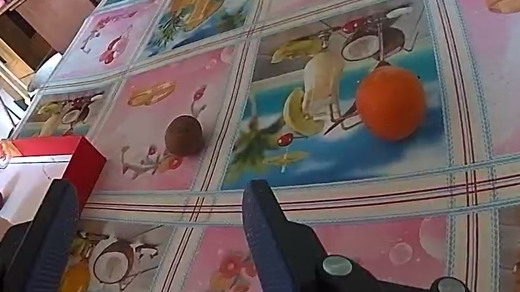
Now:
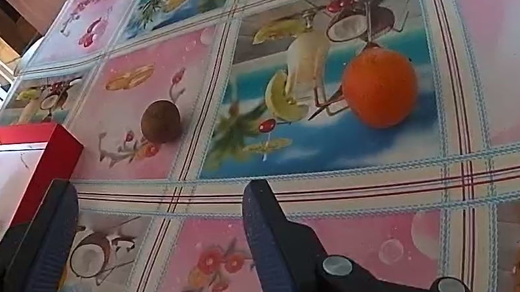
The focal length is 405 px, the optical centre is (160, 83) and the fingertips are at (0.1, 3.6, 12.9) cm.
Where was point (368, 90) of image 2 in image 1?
[379, 106]
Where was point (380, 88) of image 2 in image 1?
[391, 103]
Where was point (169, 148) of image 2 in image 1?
[191, 161]
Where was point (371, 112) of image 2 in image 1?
[382, 126]
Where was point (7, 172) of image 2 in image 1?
[29, 183]
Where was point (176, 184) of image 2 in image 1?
[198, 195]
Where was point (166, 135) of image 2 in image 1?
[189, 148]
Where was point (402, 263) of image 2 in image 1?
[410, 264]
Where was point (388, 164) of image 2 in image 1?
[398, 174]
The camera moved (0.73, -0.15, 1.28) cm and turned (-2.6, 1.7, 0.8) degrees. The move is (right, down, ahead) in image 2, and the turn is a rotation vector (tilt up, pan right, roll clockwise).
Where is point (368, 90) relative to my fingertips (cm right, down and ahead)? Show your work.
Match in image 1: (379, 106)
Lens distortion: too large to triangulate
Depth by eye ≈ 14.4 cm
Right of the camera ≈ 8.2 cm
Down from the camera ≈ 0.3 cm
From the fingertips = (right, down, depth) − fingertips = (8.2, 0.3, 14.4) − (0.1, 3.6, 12.9) = (8.1, -3.3, 1.5) cm
Would closing now pinch that exact spot? no
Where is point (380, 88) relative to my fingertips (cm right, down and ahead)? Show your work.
Match in image 1: (391, 103)
Lens distortion: too large to triangulate
Depth by eye ≈ 14.0 cm
Right of the camera ≈ 8.5 cm
Down from the camera ≈ 0.2 cm
From the fingertips = (right, down, depth) − fingertips = (8.5, 0.2, 14.0) − (0.1, 3.6, 12.9) = (8.4, -3.4, 1.1) cm
Would closing now pinch that exact spot? no
